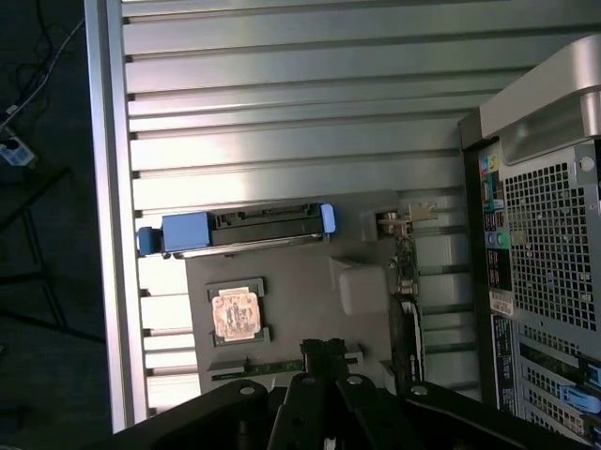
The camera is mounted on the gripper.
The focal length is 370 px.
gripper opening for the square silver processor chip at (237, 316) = 4.3 centimetres
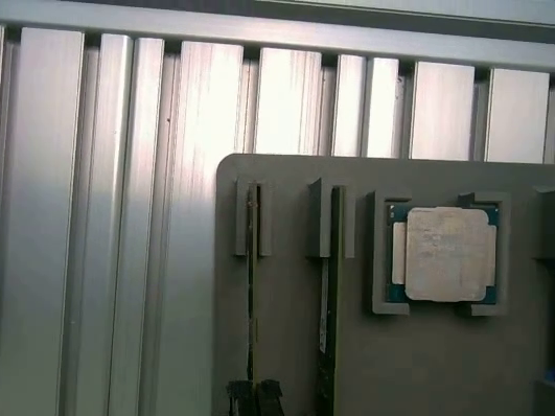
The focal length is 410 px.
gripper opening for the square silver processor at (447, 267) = 4.0 centimetres
